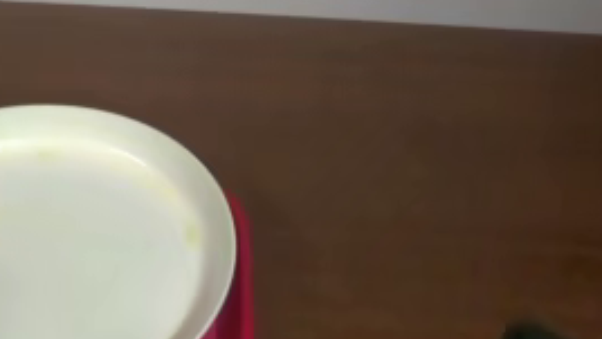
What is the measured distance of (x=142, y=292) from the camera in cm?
32.4

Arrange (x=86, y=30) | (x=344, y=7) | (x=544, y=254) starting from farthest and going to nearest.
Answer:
(x=344, y=7)
(x=86, y=30)
(x=544, y=254)

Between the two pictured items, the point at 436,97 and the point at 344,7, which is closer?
the point at 436,97

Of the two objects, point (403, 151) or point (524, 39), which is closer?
point (403, 151)

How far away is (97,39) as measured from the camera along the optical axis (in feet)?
1.806

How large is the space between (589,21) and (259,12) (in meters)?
0.279

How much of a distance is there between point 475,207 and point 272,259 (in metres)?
0.127

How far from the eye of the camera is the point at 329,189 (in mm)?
428

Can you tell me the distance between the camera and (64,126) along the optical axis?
0.380 meters

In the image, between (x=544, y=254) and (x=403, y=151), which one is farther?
(x=403, y=151)

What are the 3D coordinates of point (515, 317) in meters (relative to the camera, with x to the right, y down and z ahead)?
(0.093, 0.066, 0.367)

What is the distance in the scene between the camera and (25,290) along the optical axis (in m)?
0.313

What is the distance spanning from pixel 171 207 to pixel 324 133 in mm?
148

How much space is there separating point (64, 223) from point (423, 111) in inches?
10.62

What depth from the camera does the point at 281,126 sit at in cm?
47.7

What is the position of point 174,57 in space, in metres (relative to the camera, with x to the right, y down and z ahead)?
(-0.095, -0.084, 0.541)

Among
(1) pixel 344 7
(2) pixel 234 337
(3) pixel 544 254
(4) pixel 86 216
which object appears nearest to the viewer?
(2) pixel 234 337

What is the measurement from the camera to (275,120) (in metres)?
0.484

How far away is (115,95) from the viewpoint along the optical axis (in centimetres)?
48.1

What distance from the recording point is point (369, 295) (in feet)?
1.191

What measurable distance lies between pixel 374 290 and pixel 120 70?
0.827ft

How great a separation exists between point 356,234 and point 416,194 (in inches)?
2.19

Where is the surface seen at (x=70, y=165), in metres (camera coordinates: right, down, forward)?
(-0.121, -0.001, 0.374)
